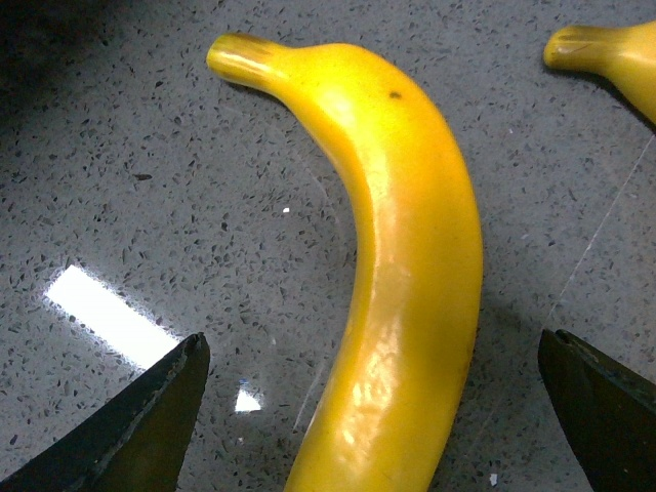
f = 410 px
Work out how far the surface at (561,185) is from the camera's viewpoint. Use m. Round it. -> 0.17 m.
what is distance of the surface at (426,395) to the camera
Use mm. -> 108 mm.
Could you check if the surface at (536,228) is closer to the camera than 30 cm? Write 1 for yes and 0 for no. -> 1
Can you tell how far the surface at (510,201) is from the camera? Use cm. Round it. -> 16 cm.
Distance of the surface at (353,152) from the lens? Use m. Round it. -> 0.12 m.
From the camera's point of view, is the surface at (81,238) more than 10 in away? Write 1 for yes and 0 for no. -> 0
